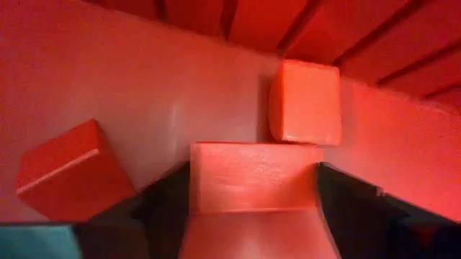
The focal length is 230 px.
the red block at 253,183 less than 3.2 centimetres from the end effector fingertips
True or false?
True.
